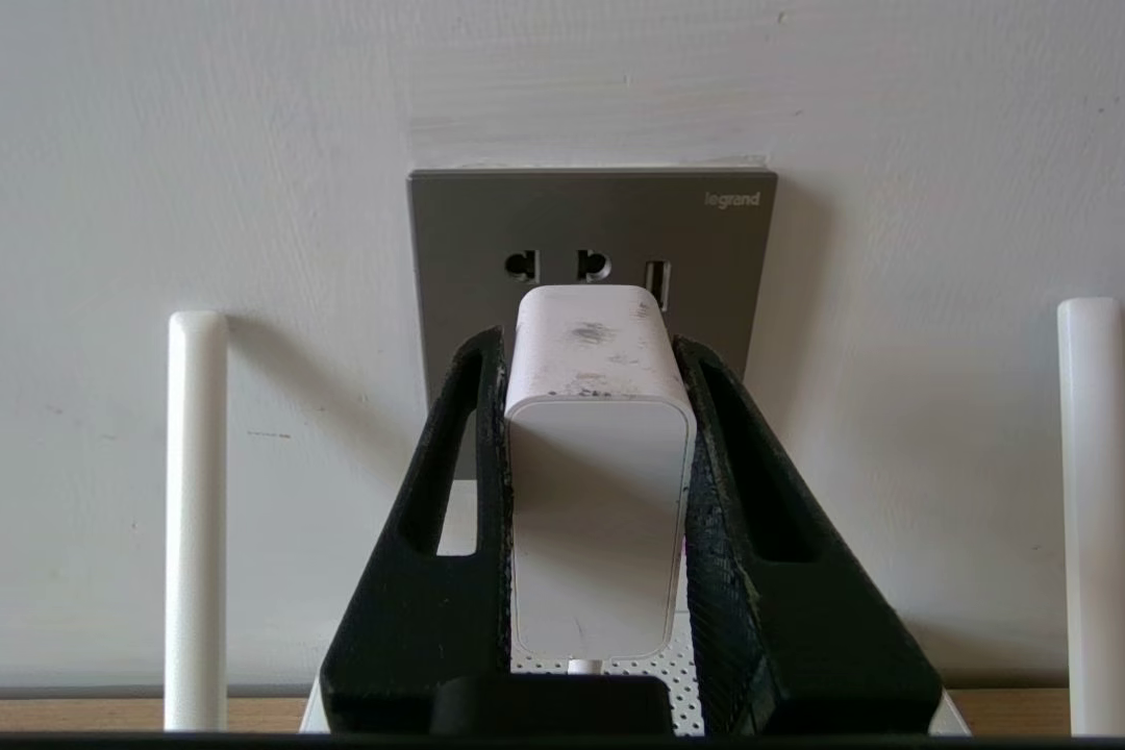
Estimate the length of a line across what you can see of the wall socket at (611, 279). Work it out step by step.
Real span ≈ 8.3 cm
Opposite edges: (415, 285), (761, 275)
Span in the image = √((761 − 415)² + (285 − 275)²) = 346 px
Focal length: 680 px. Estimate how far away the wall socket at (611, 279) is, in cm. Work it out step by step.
Depth = focal length × real span / span in the image = 680 × 8.3 / 346 = 16.3 cm
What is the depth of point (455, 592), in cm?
7.7
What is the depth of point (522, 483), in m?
0.11
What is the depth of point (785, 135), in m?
0.15
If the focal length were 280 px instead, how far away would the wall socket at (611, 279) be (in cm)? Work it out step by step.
Depth = focal length × real span / span in the image = 280 × 8.3 / 346 = 6.7 cm
